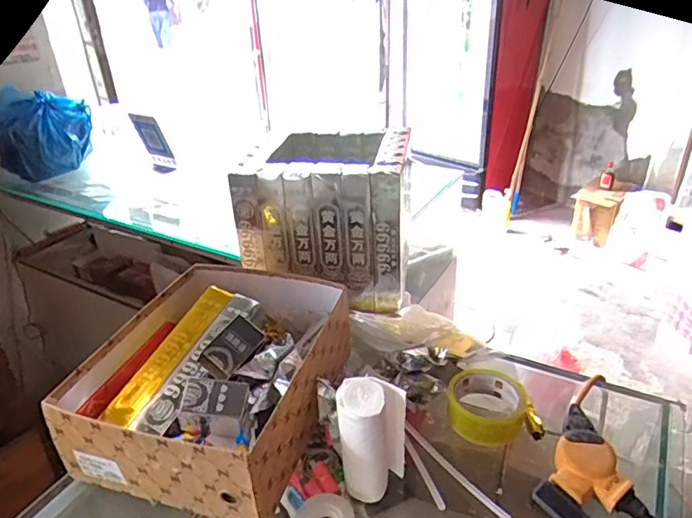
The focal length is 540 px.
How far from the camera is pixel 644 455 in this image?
155.4 centimetres

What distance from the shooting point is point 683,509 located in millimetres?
1383

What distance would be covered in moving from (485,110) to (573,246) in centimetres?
74.0

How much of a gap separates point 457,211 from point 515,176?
30.7 cm

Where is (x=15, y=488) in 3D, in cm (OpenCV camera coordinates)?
(-73.4, 51.2, 120.2)

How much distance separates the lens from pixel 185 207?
1327 mm

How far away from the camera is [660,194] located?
212.9 centimetres

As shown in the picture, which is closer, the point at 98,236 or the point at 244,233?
the point at 244,233

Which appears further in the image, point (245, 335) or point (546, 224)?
point (546, 224)

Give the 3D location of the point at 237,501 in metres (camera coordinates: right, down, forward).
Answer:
(-0.105, 0.234, 0.522)

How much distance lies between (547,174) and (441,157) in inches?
19.40

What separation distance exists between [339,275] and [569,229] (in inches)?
77.05

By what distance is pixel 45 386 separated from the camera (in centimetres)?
160.1

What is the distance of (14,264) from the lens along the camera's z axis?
4.853 ft

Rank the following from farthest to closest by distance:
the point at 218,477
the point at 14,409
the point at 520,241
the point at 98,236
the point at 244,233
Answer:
the point at 520,241 > the point at 98,236 > the point at 14,409 > the point at 244,233 > the point at 218,477

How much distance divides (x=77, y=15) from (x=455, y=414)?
5.426 ft

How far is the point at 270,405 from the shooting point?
1.980ft

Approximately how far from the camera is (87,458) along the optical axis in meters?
0.56

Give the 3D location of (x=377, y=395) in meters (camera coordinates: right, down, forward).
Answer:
(0.030, 0.133, 0.526)

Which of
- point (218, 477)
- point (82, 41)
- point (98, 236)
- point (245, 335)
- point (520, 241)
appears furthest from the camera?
point (520, 241)

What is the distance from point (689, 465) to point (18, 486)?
1.72 metres

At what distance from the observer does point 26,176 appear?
1.31 metres

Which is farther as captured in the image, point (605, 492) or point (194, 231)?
point (194, 231)
